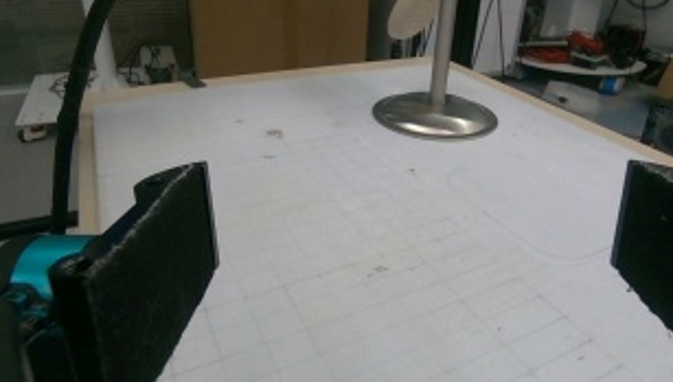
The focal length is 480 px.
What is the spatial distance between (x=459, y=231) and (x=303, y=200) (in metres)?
0.127

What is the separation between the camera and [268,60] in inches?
89.62

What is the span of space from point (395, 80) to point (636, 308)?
1.541 feet

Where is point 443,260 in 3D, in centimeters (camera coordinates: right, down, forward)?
(7.4, 4.7, 32.7)

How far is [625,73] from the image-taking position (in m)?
2.762

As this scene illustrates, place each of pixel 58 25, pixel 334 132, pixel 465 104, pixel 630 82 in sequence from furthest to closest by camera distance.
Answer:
pixel 630 82 > pixel 58 25 > pixel 465 104 > pixel 334 132

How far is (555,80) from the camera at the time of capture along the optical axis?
9.530ft

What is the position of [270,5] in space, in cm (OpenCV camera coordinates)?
(-29.9, -84.8, 215.1)

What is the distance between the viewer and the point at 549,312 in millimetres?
285

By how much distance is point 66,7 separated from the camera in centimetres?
267.1

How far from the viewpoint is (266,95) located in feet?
2.005

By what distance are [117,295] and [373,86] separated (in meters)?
0.613

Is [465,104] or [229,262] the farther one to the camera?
[465,104]

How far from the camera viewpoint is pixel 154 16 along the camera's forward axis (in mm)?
2702

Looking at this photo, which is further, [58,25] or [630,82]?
[630,82]

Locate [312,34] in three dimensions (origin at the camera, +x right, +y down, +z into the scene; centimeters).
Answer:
(-11.5, -75.5, 226.3)

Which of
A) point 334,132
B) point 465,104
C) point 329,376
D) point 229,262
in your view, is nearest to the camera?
point 329,376

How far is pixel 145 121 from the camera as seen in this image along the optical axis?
20.75 inches

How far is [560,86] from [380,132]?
273.1 centimetres

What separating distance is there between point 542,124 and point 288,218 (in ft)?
1.153

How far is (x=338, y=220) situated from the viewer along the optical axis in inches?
14.51

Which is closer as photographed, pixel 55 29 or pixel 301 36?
pixel 301 36

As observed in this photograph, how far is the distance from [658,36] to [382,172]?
3798mm
